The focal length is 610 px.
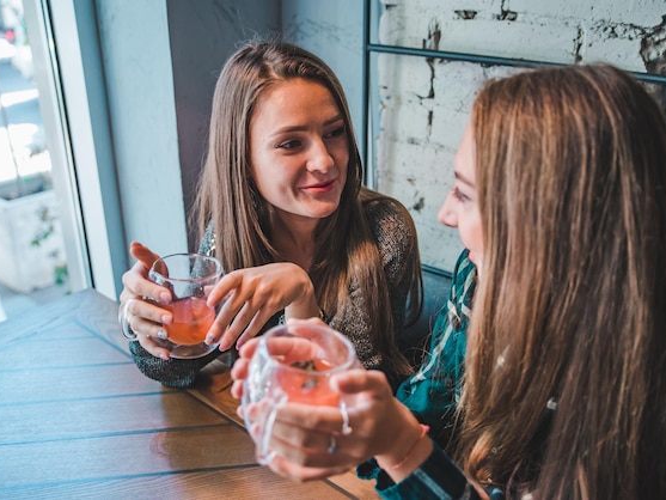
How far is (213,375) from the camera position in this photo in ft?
3.68

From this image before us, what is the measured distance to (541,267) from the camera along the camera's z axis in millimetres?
715

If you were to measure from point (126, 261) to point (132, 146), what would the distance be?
1.45 feet

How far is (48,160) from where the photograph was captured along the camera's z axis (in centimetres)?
200

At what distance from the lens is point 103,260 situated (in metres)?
2.06

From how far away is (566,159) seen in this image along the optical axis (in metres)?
0.68

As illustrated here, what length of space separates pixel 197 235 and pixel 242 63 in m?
0.75

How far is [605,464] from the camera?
75cm

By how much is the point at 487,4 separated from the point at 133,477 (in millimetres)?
1151

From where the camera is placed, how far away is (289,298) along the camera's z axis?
1034 millimetres

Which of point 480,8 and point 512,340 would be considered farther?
point 480,8

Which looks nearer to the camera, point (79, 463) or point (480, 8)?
point (79, 463)

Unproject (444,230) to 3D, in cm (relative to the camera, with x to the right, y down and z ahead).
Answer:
(30, -5, 163)

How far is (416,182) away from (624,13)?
626 mm

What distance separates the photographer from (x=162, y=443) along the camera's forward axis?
3.14 feet

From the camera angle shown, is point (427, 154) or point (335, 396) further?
point (427, 154)

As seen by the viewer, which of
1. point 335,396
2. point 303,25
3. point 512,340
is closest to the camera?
point 335,396

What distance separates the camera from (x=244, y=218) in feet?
4.23

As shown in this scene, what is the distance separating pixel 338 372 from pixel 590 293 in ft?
1.11

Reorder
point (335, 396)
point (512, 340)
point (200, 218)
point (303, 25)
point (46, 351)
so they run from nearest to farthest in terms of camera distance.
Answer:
point (335, 396), point (512, 340), point (46, 351), point (200, 218), point (303, 25)

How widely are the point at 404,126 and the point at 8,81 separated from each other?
3.90ft

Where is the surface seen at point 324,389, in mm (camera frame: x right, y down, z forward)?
(-8, 130, 570)

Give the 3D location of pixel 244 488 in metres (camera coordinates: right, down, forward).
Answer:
(-0.13, 0.34, 0.87)
